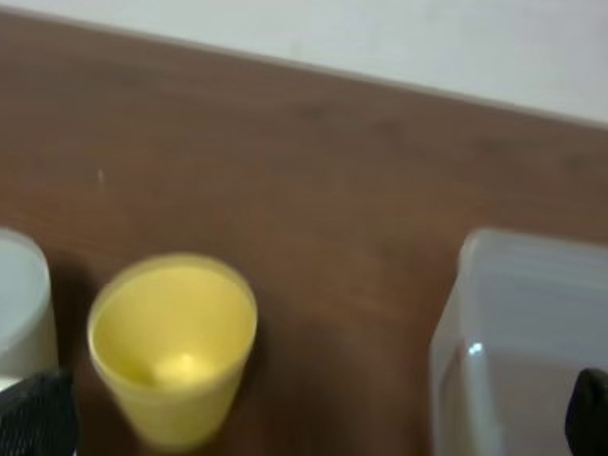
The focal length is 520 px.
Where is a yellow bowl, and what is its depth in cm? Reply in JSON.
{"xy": [173, 314], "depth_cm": 28.6}
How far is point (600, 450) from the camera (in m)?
0.084
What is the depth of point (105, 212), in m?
0.395
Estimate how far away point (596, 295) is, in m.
0.316
